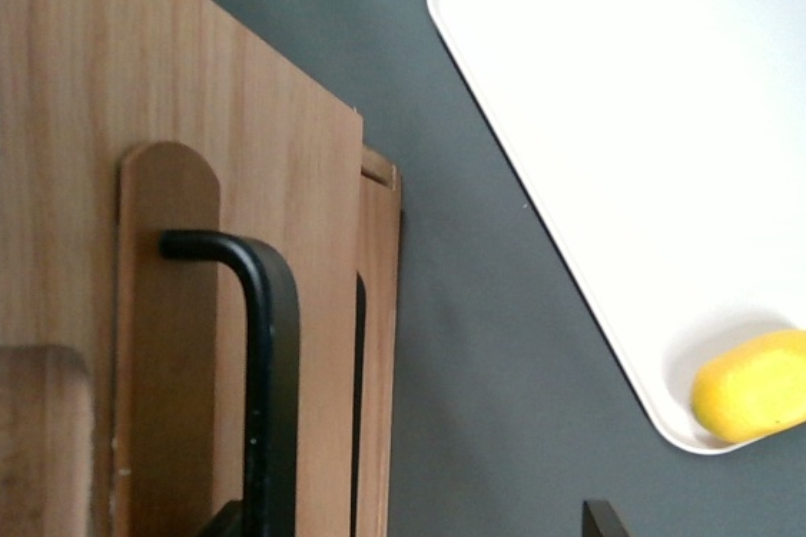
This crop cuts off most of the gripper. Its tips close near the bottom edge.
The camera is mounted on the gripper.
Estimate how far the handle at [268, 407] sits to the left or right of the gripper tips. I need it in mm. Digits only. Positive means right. -29
